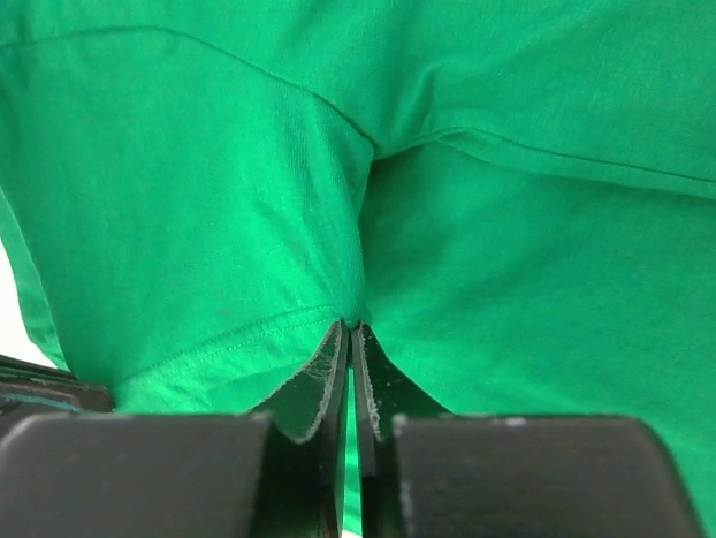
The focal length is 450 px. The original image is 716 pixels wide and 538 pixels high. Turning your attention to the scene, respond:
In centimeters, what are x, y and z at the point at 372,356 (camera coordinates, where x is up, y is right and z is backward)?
(-2.1, 0.4, -11.0)

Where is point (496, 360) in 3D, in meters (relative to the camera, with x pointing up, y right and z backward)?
(-0.035, 0.053, -0.171)

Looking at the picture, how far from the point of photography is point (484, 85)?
142 mm

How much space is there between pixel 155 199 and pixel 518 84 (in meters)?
0.159

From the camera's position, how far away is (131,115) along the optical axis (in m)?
0.199

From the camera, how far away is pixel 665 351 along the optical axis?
147mm

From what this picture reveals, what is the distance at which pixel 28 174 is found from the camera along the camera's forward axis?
0.218 metres

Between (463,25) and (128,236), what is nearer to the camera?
(463,25)

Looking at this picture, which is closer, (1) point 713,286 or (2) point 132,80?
(1) point 713,286

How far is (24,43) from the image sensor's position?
20.9cm

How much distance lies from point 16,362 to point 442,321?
0.183 metres

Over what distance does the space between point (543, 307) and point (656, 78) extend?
77 millimetres

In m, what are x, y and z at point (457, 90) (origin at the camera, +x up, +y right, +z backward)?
(0.058, 0.032, -0.145)

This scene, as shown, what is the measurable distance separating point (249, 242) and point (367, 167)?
2.40 inches

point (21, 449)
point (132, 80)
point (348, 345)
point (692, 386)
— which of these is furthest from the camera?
point (132, 80)

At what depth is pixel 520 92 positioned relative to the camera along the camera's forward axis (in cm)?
14.0

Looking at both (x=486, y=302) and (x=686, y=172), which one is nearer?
(x=686, y=172)

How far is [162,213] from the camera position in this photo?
0.673 feet

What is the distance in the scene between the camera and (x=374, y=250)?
0.178m

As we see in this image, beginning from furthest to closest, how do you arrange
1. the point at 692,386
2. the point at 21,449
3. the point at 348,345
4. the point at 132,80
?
1. the point at 132,80
2. the point at 692,386
3. the point at 348,345
4. the point at 21,449

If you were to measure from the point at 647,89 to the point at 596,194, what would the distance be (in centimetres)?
3.2

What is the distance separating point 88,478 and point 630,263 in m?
0.156

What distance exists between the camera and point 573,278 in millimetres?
152
